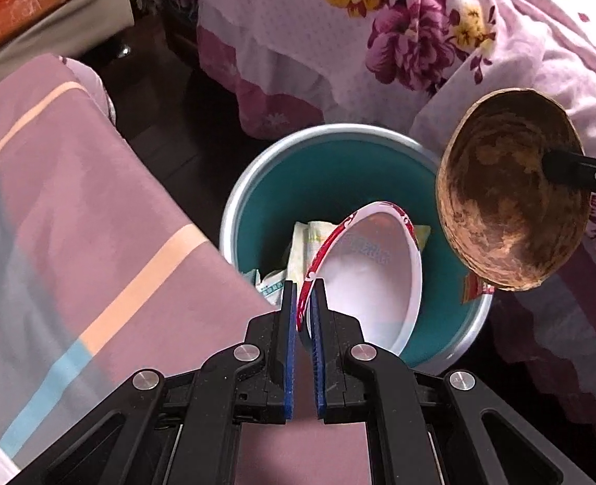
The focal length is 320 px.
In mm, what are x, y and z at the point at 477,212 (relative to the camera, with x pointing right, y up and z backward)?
(101, 15, -160)

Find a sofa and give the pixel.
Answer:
[23,2]

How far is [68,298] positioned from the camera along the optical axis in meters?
0.153

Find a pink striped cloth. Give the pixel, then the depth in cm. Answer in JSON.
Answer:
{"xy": [49, 211], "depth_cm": 17.0}

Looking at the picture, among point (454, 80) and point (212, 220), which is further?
point (212, 220)

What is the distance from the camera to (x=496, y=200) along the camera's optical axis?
0.159m

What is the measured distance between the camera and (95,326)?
0.494 feet

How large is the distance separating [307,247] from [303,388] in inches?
8.32

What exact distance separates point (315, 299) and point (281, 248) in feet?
0.942

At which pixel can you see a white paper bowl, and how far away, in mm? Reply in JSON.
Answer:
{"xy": [372, 274], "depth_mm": 140}

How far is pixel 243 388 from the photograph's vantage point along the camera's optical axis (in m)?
0.076

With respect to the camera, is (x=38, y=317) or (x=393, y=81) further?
(x=393, y=81)

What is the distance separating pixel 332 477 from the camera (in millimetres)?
135

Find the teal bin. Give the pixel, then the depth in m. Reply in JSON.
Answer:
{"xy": [341, 164], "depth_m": 0.316}

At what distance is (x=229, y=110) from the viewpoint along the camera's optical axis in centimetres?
86.9

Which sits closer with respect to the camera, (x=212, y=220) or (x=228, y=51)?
(x=228, y=51)

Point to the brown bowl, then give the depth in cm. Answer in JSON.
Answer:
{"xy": [508, 196], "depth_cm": 15.7}

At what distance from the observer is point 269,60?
41.2 cm

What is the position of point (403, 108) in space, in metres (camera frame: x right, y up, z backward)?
(0.119, 0.148, -0.323)

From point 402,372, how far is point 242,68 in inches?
20.21

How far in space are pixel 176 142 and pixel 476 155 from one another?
83.7 centimetres

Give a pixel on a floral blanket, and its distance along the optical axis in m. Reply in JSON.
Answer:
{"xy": [414, 2], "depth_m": 0.230}

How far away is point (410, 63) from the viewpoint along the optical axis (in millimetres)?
271
